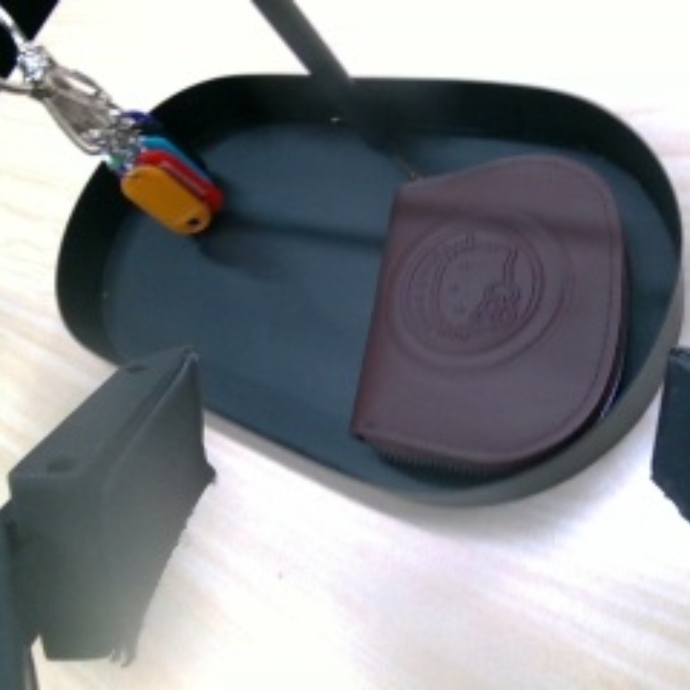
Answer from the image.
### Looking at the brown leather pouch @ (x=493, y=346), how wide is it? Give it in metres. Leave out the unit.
0.084

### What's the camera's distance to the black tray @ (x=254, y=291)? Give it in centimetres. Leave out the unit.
28.7

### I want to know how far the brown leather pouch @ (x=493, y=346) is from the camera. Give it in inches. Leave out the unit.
7.7

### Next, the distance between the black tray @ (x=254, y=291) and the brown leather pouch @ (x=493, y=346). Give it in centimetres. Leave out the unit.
13.2

